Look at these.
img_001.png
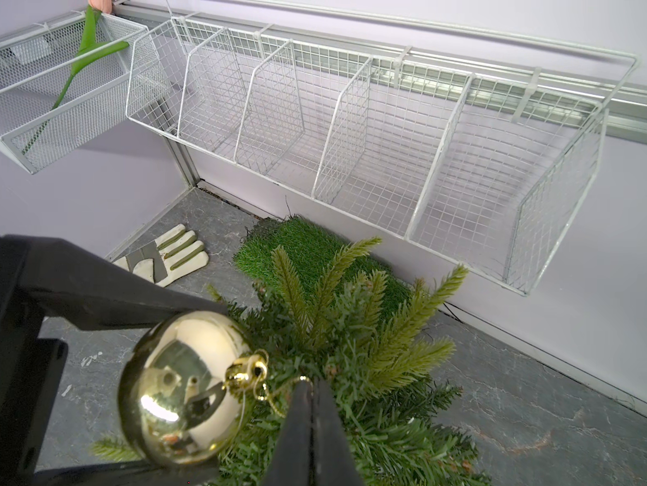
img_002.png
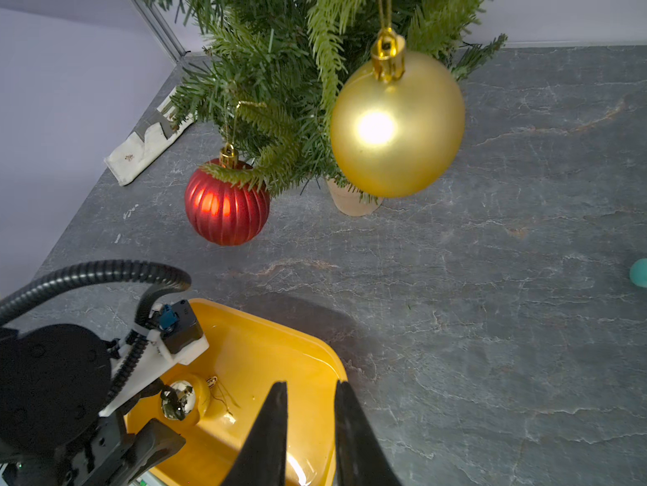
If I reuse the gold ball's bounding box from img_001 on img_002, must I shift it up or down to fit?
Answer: up
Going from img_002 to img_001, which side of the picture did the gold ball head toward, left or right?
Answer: left
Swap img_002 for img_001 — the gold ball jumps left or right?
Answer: left
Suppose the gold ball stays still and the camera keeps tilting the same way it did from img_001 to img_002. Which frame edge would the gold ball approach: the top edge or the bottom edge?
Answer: the top edge
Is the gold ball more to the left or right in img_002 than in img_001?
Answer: right
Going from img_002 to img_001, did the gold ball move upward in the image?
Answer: no
